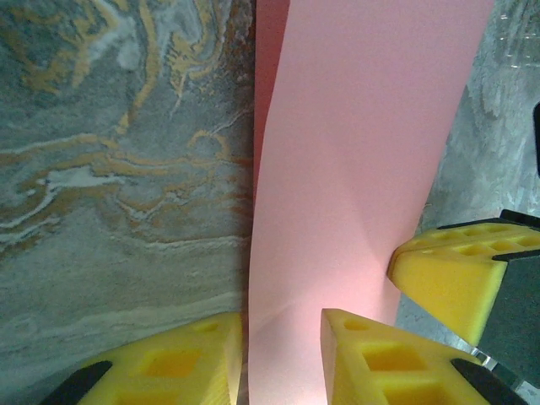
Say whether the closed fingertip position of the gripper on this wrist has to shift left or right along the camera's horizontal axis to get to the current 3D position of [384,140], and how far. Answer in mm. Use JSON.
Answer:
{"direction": "right", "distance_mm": 35}

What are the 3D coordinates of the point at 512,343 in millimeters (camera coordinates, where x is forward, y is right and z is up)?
(124, 90, -53)

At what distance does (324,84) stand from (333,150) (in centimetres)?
1.9

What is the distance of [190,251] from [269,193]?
0.024 metres

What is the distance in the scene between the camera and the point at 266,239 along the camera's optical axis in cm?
8.8

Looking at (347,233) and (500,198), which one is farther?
(500,198)

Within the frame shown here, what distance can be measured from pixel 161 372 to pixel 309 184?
0.188 ft

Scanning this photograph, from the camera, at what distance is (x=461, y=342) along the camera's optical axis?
30.9 centimetres

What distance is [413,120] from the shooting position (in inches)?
4.62

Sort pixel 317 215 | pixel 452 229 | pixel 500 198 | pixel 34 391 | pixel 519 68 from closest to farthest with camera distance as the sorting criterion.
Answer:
pixel 34 391, pixel 317 215, pixel 452 229, pixel 519 68, pixel 500 198

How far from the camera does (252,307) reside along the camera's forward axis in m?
0.093

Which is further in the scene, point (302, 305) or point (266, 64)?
point (302, 305)

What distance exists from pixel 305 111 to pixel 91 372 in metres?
0.071

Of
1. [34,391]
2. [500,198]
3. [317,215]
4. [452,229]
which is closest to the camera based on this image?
[34,391]

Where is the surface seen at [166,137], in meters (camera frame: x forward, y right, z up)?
(0.062, -0.020, 0.012)

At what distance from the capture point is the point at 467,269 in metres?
0.123

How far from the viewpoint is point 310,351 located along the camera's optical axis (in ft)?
0.403

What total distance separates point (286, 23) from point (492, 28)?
125 millimetres

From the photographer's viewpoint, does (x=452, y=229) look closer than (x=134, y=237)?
No

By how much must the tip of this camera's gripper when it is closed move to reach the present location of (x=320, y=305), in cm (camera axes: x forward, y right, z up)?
(2.4, 1.5, -0.1)

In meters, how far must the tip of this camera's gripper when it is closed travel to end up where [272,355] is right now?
0.019

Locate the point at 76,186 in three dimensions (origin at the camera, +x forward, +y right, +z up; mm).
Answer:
(55, -33, 3)

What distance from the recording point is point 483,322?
0.122 meters

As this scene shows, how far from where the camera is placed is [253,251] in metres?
0.087

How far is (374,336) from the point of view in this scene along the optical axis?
0.236 feet

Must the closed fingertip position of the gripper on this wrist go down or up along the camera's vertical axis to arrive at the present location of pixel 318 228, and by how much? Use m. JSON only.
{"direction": "up", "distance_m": 0.027}

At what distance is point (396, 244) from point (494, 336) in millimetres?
49
